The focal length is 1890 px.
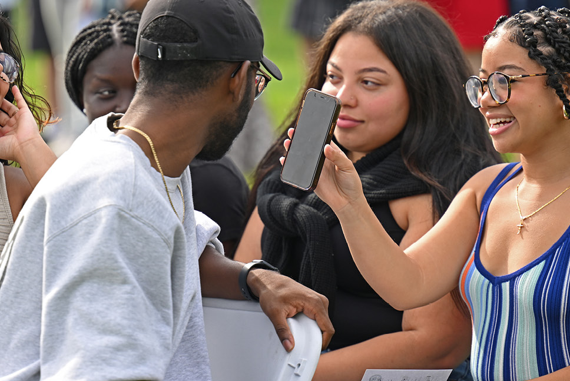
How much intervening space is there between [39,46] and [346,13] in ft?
33.1

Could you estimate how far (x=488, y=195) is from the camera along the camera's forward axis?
5.90 meters

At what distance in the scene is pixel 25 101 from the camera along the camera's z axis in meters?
6.15

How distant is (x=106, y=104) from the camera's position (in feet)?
23.6

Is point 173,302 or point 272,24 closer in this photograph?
point 173,302

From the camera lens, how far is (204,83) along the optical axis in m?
4.43

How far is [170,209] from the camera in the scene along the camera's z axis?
13.8 feet

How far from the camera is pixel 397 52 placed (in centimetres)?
668

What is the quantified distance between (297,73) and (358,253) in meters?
17.4

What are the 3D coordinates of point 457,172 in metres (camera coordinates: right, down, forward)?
(0.59, -0.06, 6.52)

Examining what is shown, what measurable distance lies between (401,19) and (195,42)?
2562 millimetres

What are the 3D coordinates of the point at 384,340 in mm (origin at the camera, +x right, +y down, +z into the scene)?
(327, 491, 6183)

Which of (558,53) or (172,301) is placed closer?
(172,301)

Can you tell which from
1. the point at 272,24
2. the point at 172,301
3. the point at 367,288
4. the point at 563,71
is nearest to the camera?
the point at 172,301

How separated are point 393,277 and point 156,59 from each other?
58.7 inches

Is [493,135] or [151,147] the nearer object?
[151,147]

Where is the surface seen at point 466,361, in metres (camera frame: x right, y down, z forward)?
(0.64, 0.60, 6.69)

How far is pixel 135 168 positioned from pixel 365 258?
1543 mm

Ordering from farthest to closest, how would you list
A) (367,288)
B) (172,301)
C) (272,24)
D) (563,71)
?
(272,24) → (367,288) → (563,71) → (172,301)

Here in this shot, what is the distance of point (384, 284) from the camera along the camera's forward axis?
18.5 feet

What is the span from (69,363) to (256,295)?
1242mm

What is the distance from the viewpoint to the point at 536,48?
5.37 meters

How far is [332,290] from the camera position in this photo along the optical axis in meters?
6.39
